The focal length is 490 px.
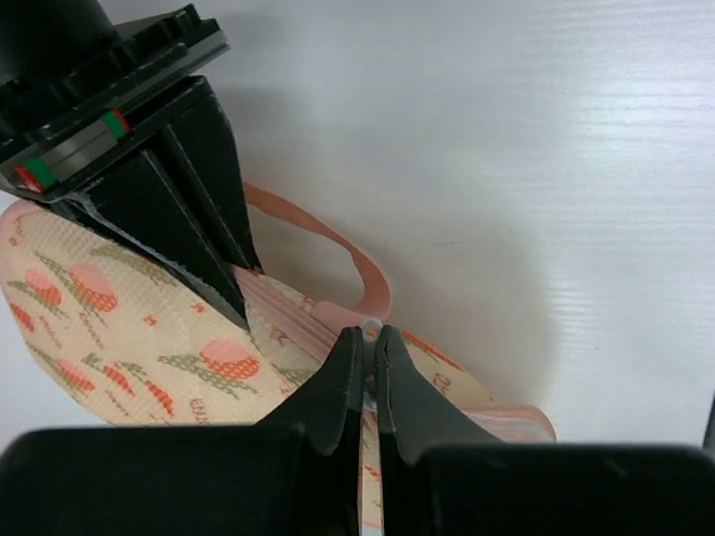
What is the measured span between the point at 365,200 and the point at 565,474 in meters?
0.21

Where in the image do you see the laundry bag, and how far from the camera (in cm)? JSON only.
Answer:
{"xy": [122, 340], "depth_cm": 22.5}

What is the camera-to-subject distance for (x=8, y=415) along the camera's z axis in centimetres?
39.6

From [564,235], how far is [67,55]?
19.4 cm

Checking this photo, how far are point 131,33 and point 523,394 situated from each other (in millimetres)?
227

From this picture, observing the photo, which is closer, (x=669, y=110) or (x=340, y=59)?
(x=669, y=110)

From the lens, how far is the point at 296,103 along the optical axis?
22.9cm

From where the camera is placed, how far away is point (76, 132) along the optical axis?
129 millimetres

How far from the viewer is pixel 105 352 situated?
23.3cm

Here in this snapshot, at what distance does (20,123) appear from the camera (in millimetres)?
127

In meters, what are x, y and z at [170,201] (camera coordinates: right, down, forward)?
(-0.057, -0.020, 0.152)

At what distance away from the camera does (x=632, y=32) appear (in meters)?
0.18

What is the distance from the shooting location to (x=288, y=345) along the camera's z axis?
0.17 metres

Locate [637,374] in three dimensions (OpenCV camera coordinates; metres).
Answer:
(0.132, 0.050, 0.226)

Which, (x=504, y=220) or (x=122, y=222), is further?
(x=504, y=220)

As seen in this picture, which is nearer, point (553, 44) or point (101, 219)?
point (101, 219)

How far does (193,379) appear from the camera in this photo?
0.21 meters

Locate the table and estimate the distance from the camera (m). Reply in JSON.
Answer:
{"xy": [565, 165], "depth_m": 0.203}

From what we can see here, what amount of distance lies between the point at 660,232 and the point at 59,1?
22.7 centimetres
